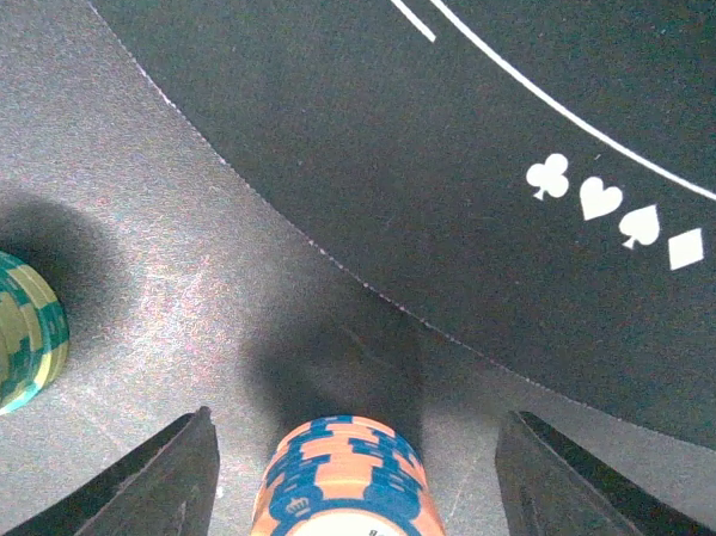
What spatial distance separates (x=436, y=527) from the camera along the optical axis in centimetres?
8.6

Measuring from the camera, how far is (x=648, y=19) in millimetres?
89

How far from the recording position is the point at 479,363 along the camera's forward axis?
4.22 inches

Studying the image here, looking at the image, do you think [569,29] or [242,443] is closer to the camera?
[569,29]

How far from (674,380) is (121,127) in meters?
0.133

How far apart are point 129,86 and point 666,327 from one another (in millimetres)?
125

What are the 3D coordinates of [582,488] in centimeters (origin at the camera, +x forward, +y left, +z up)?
(6.2, -3.0, -2.9)

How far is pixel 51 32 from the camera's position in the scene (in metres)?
0.094

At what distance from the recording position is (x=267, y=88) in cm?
9.4

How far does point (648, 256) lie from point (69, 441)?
0.143m

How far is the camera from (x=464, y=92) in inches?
3.66

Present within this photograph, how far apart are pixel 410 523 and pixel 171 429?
0.046m

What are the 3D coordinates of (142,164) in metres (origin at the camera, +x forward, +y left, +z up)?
(0.100, 0.047, 0.022)

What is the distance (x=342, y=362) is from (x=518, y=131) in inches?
2.45

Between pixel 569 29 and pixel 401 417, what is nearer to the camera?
pixel 569 29

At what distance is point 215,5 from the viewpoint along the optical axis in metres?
0.091

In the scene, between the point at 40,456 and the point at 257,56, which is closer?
the point at 257,56

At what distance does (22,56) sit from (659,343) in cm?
14.9

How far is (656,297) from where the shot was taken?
0.329 ft

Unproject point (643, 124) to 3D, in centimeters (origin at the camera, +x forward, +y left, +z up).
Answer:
(9.3, -5.6, 2.8)

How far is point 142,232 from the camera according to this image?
0.338 ft
